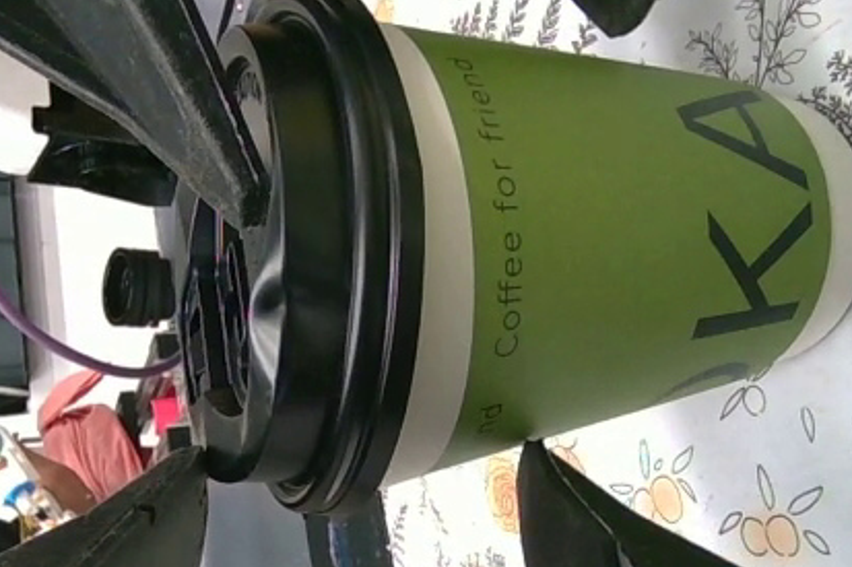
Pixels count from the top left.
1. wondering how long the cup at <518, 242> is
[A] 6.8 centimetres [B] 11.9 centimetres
B
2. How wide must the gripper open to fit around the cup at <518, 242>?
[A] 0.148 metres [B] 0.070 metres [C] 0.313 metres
B
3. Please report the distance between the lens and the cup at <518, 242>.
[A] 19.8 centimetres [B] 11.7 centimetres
B
